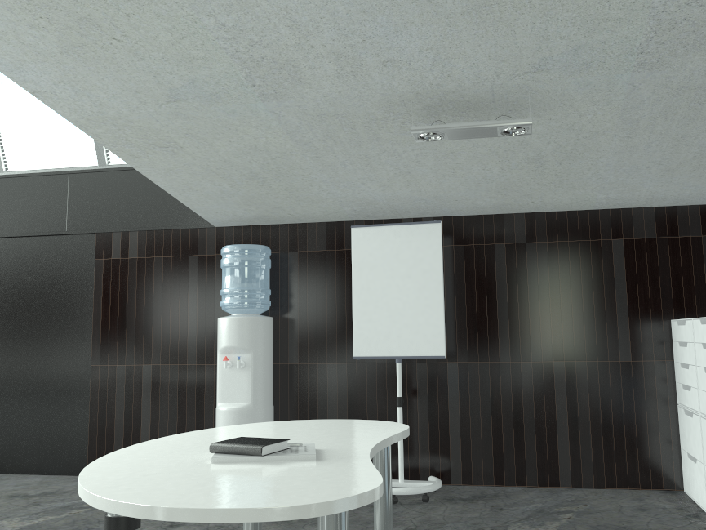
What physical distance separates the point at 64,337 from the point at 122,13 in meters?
3.80

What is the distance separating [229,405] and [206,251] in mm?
1331

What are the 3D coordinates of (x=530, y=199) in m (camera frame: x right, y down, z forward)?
(1.26, -0.46, 5.09)

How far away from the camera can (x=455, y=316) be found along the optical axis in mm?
5402

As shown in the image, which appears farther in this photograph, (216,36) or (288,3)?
(216,36)

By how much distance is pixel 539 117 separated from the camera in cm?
383

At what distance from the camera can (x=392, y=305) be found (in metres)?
5.12

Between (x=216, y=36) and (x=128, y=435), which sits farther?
(x=128, y=435)

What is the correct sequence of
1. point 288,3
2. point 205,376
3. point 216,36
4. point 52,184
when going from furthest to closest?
point 52,184 → point 205,376 → point 216,36 → point 288,3

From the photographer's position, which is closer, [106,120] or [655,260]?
[106,120]

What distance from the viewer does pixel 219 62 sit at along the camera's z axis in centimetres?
338

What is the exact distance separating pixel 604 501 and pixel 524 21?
10.6 feet

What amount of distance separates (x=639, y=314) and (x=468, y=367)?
1.28m

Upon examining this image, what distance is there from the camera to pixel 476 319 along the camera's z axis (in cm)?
536

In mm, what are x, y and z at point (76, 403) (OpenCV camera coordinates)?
(-2271, 1132, 6052)

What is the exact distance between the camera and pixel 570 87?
3511mm

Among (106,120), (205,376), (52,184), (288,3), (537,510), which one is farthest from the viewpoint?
(52,184)

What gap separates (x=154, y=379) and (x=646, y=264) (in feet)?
12.8

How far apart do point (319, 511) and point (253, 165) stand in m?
3.27

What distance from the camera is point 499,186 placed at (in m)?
4.85

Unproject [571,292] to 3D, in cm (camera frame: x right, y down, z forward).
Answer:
(159, 20, 523)

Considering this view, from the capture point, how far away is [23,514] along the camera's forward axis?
4.73m

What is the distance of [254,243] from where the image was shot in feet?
19.1
